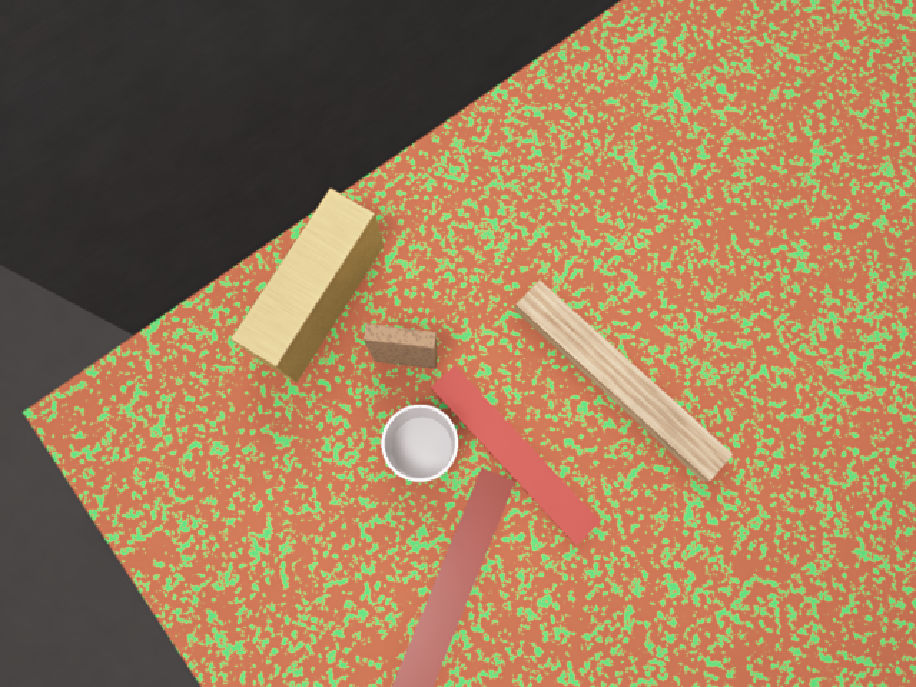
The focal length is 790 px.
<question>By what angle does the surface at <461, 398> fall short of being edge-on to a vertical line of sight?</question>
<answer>Around 90°</answer>
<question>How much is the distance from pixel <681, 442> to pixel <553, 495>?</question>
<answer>Around 12 centimeters</answer>
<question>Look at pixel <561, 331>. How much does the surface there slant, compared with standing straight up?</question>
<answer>Around 89°</answer>
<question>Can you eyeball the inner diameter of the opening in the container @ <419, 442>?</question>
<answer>Around 6 centimeters</answer>
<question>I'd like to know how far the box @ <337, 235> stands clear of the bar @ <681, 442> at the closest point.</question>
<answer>Around 14 centimeters</answer>
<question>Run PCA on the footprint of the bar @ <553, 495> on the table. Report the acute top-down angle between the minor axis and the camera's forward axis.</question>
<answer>Around 47°</answer>
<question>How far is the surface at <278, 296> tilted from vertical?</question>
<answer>Around 90°</answer>
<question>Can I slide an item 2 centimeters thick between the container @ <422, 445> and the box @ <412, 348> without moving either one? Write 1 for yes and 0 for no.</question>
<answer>1</answer>
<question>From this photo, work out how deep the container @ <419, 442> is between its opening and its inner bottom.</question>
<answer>Around 6 centimeters</answer>
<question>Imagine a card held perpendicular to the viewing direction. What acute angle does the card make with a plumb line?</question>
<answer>Around 79°</answer>
